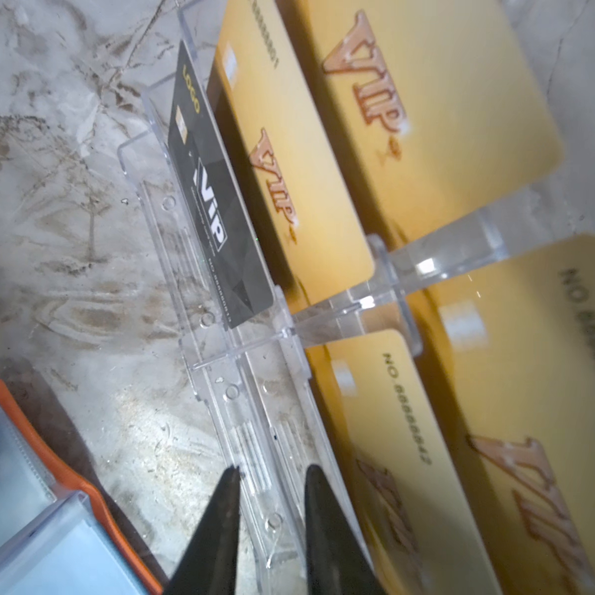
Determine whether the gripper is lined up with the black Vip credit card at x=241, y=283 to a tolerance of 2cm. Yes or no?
no
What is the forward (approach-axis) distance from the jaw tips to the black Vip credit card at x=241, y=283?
about 4.5cm
